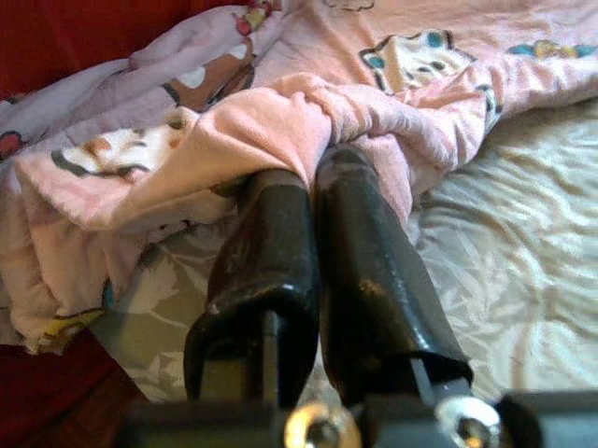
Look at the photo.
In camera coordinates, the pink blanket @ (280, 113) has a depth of 84 millimeters.
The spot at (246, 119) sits 82 millimeters from the camera.
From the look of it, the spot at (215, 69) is 498 millimeters from the camera.
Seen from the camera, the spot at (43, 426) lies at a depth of 769 millimeters.
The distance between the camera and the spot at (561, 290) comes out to 389 millimeters.
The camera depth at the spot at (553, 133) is 515 millimeters.
